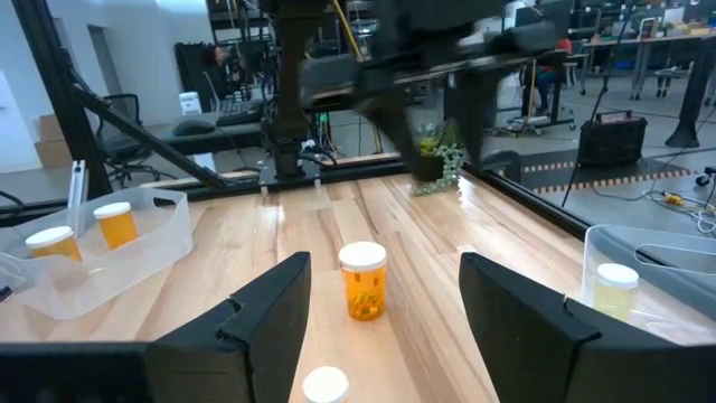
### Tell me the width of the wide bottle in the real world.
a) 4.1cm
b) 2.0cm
a

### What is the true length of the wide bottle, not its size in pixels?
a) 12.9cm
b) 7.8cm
b

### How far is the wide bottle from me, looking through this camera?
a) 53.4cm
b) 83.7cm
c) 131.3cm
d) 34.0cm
d

